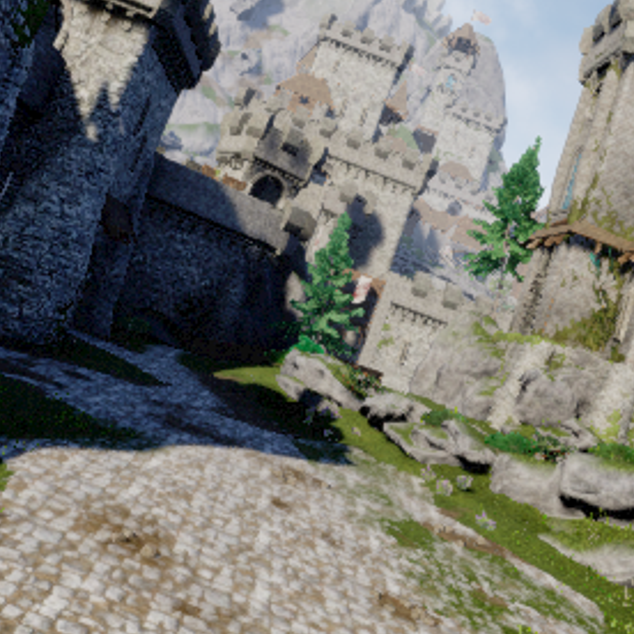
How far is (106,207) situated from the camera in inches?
1270

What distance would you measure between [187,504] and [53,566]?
502 centimetres

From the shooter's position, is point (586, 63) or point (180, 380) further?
point (586, 63)

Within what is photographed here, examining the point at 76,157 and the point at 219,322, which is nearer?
the point at 76,157

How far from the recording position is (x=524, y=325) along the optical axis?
42241mm

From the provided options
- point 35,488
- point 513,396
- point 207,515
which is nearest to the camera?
point 35,488

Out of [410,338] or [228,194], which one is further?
[410,338]

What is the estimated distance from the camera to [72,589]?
428 inches

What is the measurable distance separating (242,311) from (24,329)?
21.6 m

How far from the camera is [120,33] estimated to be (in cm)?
2959

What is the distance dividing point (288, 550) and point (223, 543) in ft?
5.36

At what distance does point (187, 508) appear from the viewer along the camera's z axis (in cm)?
1593

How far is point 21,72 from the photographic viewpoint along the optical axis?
19.6 meters

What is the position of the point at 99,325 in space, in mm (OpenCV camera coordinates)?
(-10995, 77, 38119)

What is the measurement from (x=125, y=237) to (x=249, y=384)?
9.52 metres

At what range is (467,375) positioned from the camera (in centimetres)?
4262

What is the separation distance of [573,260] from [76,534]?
31775 millimetres

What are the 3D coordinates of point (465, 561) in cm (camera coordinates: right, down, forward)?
(378, 594, 2043)

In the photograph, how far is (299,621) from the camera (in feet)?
42.0

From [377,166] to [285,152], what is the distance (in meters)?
21.0

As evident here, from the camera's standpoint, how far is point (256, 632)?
11802mm

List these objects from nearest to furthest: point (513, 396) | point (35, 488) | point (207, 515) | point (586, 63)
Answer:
point (35, 488), point (207, 515), point (513, 396), point (586, 63)

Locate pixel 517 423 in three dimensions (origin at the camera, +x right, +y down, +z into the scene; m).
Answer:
(9.64, 4.71, 37.04)
